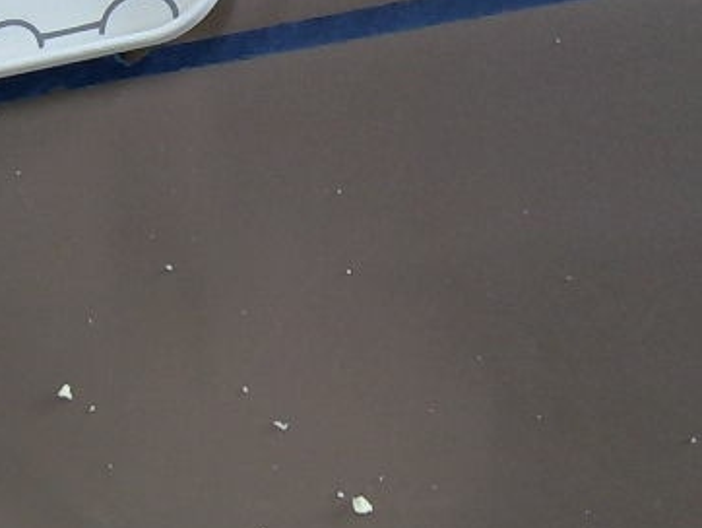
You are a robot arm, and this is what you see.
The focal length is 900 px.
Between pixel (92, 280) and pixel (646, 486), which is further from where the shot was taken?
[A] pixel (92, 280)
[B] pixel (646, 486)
A
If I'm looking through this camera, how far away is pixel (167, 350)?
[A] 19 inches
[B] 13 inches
B
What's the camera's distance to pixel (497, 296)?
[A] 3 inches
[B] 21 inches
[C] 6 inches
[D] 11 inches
D
